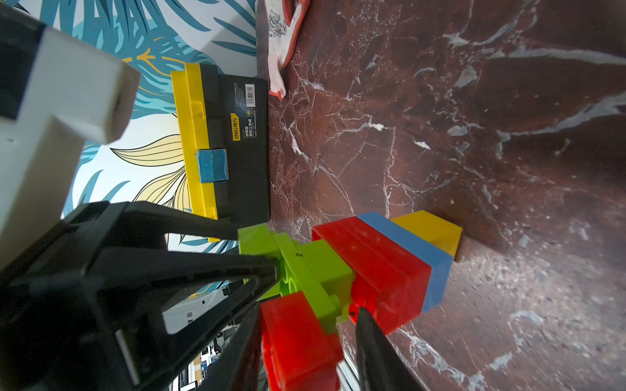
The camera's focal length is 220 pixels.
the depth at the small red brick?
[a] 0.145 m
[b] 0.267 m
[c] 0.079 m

c

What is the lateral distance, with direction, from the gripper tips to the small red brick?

0.004 m to the left

